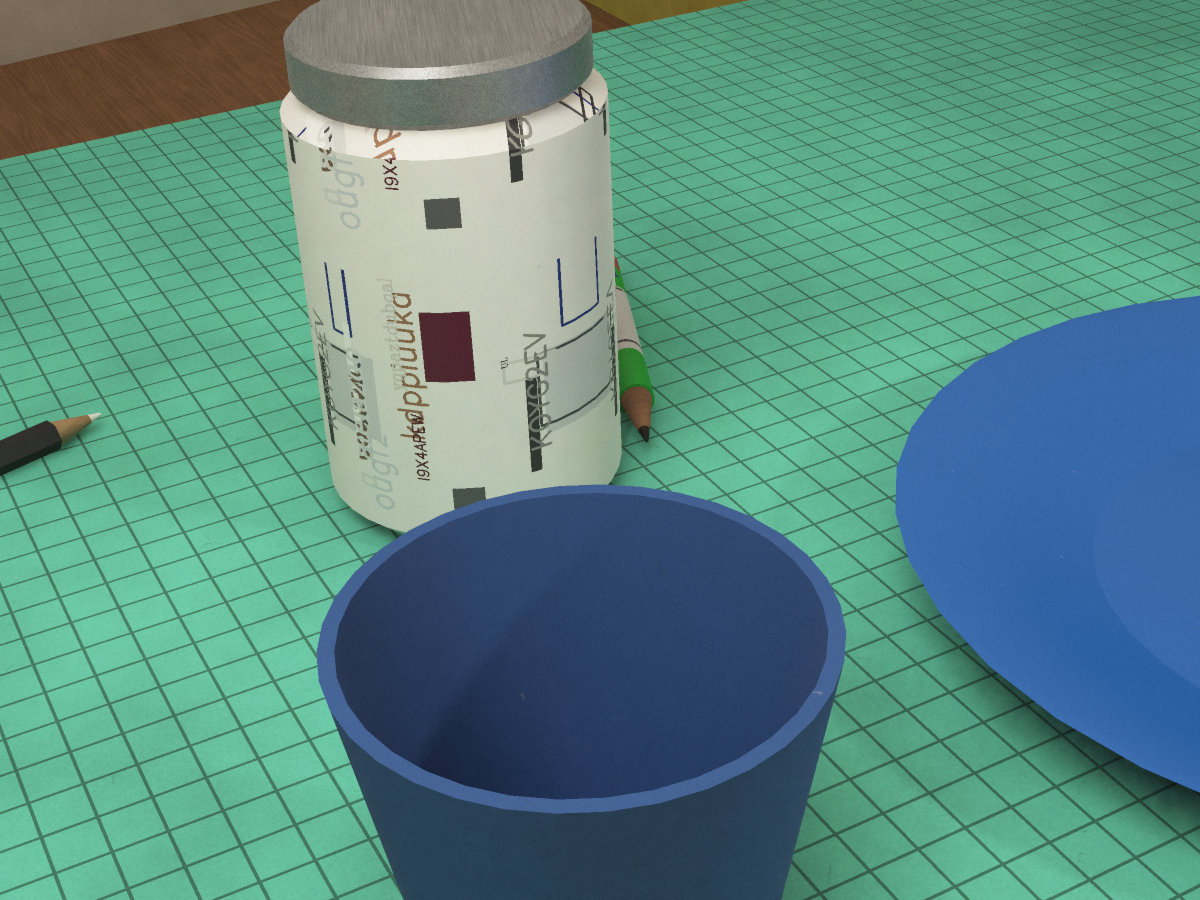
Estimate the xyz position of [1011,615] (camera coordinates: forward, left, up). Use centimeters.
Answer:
(40.3, -9.5, -3.8)

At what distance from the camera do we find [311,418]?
52.2 centimetres

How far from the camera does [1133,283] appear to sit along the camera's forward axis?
0.576 m

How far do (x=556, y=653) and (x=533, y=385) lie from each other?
10.6 centimetres

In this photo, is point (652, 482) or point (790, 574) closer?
point (790, 574)

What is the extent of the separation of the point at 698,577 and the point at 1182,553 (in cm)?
16.6

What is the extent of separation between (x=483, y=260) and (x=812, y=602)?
5.69 inches

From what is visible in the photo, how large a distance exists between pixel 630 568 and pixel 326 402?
0.147 meters

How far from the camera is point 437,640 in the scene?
33.2 cm

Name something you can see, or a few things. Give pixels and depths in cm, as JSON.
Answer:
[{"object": "jar", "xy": [455, 248], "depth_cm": 41.1}]

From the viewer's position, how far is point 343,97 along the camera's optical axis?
1.315 feet

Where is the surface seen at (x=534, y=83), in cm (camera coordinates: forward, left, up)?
(40.2, 1.5, 8.4)

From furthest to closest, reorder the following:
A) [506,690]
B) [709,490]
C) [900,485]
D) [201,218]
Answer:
[201,218]
[709,490]
[900,485]
[506,690]

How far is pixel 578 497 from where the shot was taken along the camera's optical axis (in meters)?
0.334

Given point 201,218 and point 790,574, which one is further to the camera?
point 201,218

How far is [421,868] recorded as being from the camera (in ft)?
0.940

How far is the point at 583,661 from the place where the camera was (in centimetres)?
34.8

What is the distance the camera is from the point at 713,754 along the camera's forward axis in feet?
1.130
